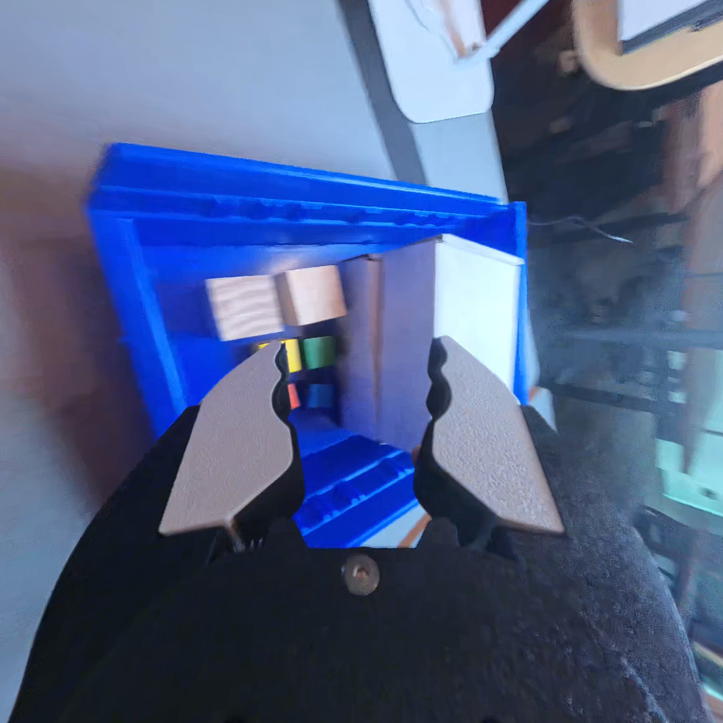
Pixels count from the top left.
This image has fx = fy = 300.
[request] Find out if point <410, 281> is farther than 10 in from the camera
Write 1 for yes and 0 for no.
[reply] 0
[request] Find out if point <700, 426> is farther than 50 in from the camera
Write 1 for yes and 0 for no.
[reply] 1
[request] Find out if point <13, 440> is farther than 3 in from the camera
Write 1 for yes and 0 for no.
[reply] 1
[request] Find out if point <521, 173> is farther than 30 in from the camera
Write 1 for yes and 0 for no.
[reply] 1
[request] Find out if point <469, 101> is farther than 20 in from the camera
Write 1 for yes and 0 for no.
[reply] 0
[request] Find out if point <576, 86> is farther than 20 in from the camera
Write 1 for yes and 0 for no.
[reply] 1
